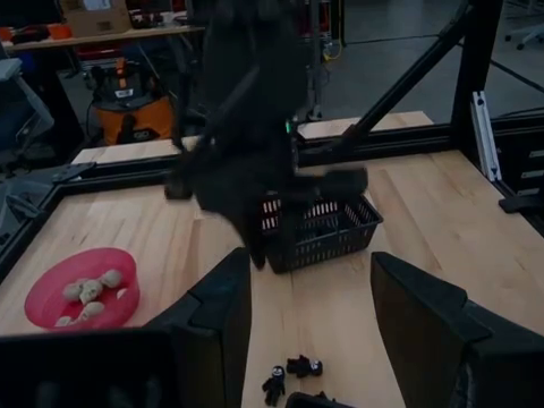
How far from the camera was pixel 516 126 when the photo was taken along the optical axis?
67.5cm

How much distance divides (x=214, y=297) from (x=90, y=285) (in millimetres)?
446

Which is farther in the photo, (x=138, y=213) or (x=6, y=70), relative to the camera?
(x=6, y=70)

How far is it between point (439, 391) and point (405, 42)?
4.754 meters

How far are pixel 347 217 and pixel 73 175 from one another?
1.654ft

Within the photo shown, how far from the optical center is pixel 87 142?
276.1 cm

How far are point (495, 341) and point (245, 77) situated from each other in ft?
0.639

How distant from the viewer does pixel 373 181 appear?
60.2 cm

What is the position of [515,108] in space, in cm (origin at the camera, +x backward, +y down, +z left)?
(-256.7, -70.6, -179.0)

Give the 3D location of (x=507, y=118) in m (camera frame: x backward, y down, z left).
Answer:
(-0.694, -0.170, -0.467)

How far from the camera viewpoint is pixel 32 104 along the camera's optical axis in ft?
6.618

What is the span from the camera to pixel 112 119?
2379mm

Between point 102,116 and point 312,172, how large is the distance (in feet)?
7.061

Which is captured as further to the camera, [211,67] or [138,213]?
[138,213]

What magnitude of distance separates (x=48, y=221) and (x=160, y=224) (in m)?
0.197

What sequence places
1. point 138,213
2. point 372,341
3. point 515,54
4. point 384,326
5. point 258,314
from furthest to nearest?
point 515,54 > point 138,213 > point 258,314 > point 372,341 > point 384,326

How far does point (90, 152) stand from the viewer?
795 millimetres

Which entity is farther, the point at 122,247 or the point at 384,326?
the point at 122,247

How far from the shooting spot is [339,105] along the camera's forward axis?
9.450ft

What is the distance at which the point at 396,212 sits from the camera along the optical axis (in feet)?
1.744

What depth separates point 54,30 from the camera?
7.908ft

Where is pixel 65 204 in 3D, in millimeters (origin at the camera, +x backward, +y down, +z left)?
(-655, 1, 355)

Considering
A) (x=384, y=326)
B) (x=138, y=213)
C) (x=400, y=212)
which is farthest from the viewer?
(x=138, y=213)
